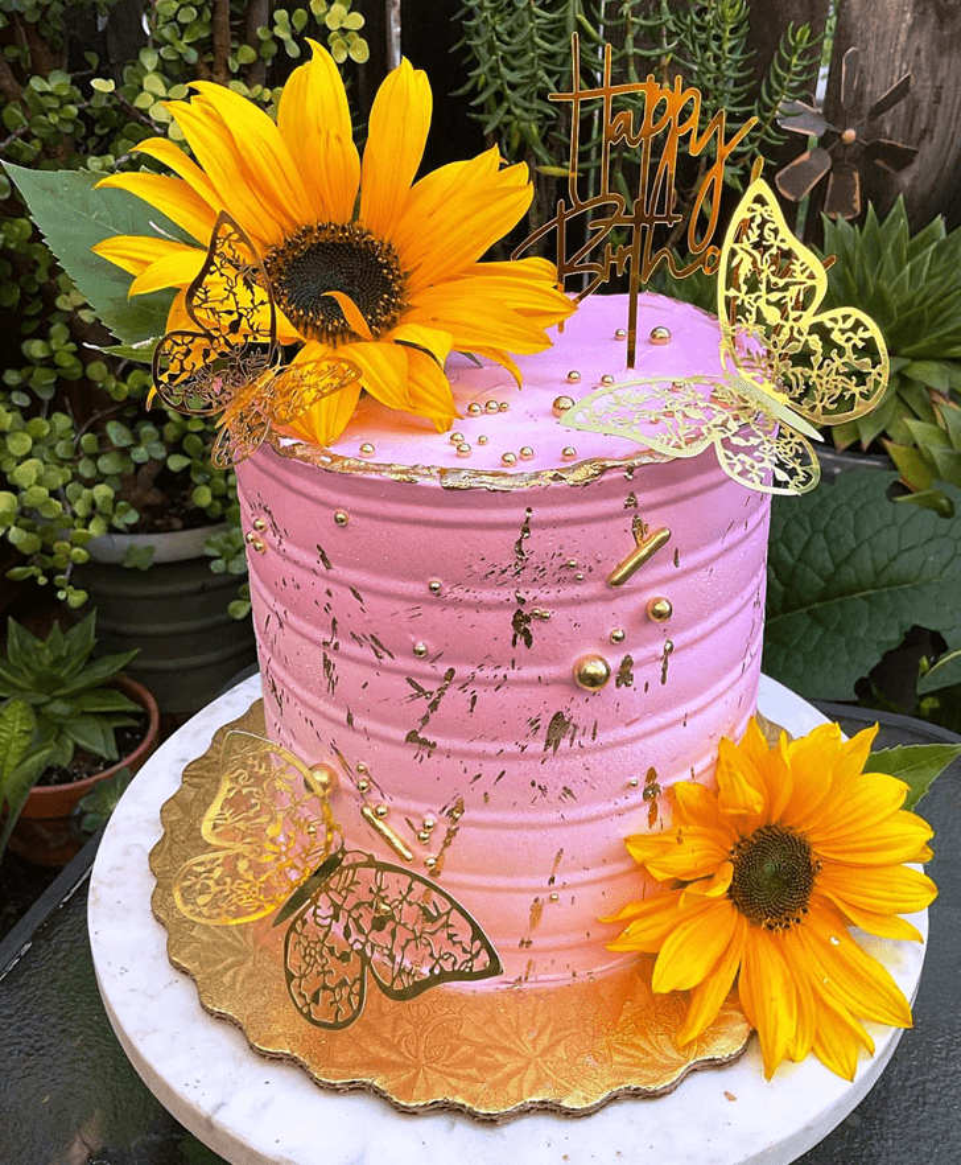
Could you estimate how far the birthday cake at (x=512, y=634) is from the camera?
around 44.8 cm
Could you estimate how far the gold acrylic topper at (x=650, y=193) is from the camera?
around 49.8 cm
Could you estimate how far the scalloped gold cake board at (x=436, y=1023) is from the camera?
around 49.3 cm
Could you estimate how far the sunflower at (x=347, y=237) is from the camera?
around 46.5 cm
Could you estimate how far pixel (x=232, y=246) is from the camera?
around 42.9 cm
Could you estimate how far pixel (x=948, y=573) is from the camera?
around 73.1 cm
